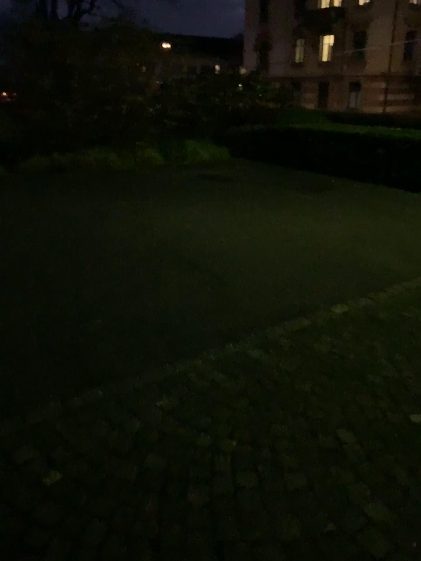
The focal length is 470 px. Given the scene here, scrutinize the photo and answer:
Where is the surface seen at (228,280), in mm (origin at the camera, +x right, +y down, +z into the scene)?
(143, 48, 3656)

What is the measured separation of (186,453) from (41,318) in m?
1.54

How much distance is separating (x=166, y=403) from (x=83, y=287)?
1543 mm

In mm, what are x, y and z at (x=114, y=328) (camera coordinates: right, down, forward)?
(-585, 333, 2879)

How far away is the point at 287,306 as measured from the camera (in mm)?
3244

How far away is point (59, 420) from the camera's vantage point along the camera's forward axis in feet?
6.82

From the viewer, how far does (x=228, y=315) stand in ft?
10.2

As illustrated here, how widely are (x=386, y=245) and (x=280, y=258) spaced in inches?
45.6

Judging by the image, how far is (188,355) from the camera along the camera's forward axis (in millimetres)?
2635

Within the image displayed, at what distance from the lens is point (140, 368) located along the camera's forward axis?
2494 millimetres

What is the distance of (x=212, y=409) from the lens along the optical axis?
218 cm

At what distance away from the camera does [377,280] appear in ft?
12.1

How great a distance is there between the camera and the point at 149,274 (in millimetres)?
3764

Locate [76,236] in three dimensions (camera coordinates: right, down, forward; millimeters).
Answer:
(-1323, -375, 4684)

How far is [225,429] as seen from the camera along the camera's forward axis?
2041 mm
